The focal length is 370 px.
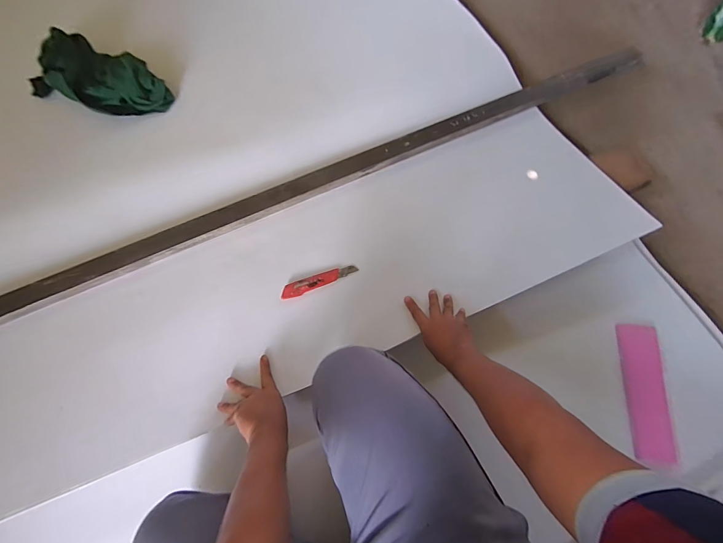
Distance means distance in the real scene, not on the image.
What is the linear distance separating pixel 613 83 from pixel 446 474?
107.2cm

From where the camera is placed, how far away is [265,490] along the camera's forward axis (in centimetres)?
43.6

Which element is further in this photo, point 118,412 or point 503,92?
point 503,92

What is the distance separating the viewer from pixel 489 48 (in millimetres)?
995

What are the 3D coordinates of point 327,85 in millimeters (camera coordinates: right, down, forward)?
(-94, -510, 1010)

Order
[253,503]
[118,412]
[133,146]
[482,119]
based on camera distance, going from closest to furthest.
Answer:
[253,503] < [118,412] < [133,146] < [482,119]

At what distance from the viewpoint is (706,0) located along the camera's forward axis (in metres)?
1.255

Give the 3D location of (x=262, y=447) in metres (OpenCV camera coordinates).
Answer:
(-0.136, 0.242, 0.507)

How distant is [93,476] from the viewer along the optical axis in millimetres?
735

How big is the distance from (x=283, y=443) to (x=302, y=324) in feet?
0.843

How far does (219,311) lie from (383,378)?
0.498 meters

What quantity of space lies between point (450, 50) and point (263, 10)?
0.611 metres

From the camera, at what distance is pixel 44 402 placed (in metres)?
0.719

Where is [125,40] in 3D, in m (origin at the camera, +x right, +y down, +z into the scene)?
(-0.675, -0.659, 1.051)

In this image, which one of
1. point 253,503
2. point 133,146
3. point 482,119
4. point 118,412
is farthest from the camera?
point 482,119

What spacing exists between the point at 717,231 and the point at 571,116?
496 millimetres

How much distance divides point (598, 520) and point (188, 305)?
0.820 metres

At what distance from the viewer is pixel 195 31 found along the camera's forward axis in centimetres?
109.1

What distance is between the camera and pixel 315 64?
3.389 ft

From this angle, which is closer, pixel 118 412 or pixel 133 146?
pixel 118 412

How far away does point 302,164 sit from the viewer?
1.003 metres

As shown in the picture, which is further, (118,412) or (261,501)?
(118,412)

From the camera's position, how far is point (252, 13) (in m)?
1.138
